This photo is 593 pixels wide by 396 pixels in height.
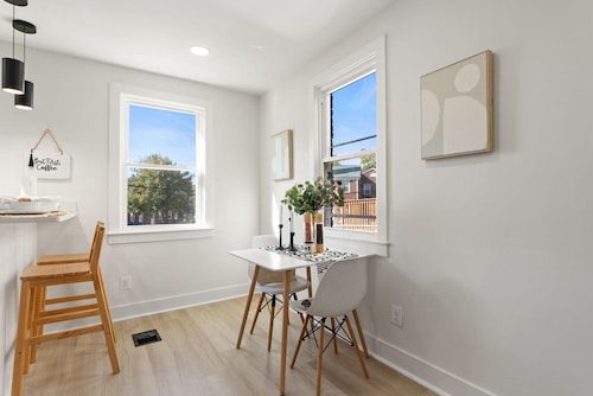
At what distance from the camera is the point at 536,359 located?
139cm

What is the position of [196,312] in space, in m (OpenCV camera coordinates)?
(-0.99, 1.16, 3.32)

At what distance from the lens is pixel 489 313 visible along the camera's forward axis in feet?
5.22

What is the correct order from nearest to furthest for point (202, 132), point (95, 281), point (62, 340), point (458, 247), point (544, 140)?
point (544, 140) → point (458, 247) → point (95, 281) → point (62, 340) → point (202, 132)

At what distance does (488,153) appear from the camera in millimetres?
1597

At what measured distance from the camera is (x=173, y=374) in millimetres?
2168

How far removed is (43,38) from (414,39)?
286cm

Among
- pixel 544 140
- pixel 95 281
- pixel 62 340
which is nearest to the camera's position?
pixel 544 140

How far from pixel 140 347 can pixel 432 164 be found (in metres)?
2.53

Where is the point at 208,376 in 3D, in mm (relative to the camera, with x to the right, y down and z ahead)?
(-563, 1161, 2119)

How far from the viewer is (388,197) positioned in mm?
2204

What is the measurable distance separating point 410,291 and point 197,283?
241cm

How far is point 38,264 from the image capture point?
2520 mm

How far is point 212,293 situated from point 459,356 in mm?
2661

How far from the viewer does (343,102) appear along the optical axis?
112 inches

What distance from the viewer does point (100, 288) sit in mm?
2213

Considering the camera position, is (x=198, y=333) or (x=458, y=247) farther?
(x=198, y=333)

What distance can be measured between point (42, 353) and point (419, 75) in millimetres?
3317

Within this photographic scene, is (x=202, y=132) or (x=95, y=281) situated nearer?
(x=95, y=281)

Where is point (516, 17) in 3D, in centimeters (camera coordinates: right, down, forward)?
(107, -88, 148)

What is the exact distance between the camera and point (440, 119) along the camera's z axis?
1.79 m

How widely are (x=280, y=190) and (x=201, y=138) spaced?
3.57 ft

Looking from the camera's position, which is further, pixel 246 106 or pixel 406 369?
pixel 246 106
